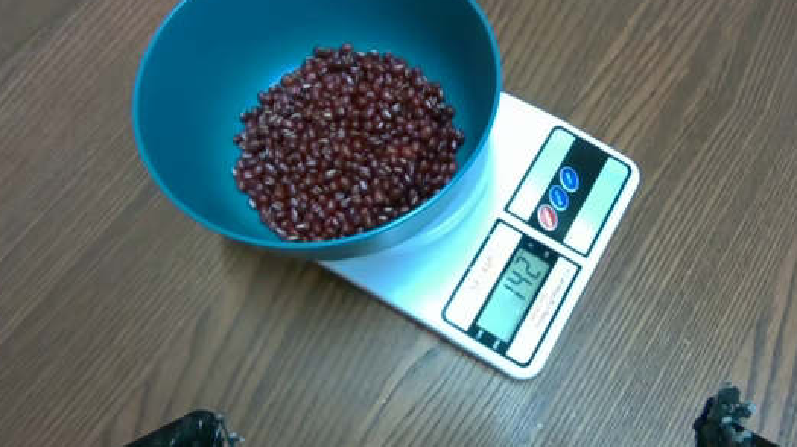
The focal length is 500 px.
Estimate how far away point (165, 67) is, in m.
0.235
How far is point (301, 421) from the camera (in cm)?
27.4
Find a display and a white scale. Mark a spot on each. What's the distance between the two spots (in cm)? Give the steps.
Display: at (510, 301), depth ≈ 27.5 cm
White scale: at (485, 277), depth ≈ 27.7 cm
Difference in the image plane ≈ 1.9 cm
Depth difference = 27.7 - 27.5 = 0.2 cm
Distance = sqrt(difference in the image plane^2 + depth difference^2) = sqrt(1.9^2 + 0.2^2) = 1.9 cm
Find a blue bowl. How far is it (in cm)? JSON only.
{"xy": [236, 37], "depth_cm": 26.3}
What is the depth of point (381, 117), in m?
0.268
